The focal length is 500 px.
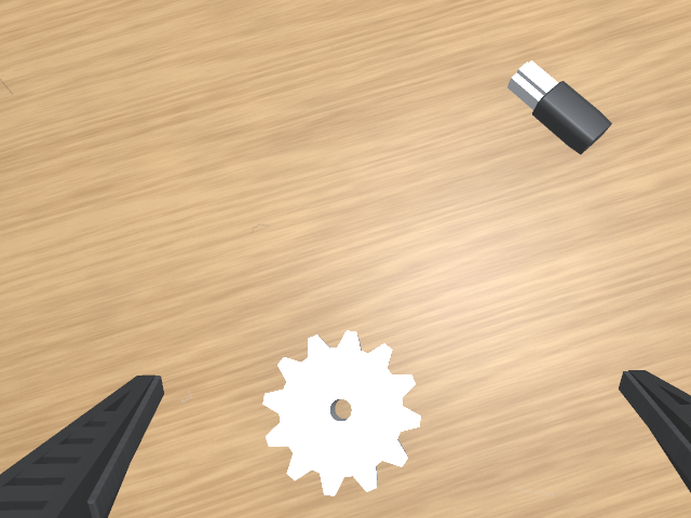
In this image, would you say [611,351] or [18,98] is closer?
[611,351]

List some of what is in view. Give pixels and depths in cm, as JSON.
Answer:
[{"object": "gear", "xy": [330, 435], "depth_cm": 15.8}, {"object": "plug", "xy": [559, 107], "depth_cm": 18.9}]

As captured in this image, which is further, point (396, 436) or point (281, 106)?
point (281, 106)

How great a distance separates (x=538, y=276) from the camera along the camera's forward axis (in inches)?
7.28

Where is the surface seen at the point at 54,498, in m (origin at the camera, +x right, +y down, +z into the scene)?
(-0.039, 0.032, 0.067)

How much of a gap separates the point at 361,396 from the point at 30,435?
4.84 inches

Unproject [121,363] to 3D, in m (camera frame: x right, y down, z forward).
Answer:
(-0.084, 0.039, 0.188)

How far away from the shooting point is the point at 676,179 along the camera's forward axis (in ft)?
0.626

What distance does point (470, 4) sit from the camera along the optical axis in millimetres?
218

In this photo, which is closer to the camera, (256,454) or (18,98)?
(256,454)

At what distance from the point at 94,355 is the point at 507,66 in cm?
20.2

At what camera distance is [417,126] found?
0.671 ft

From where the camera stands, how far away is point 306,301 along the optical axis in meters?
0.189

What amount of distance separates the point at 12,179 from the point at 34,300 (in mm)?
55

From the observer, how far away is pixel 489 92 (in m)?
0.206

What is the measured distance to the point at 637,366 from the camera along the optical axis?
6.85 inches

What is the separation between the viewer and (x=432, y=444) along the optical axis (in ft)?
0.566

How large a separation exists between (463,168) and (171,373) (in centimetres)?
13.7
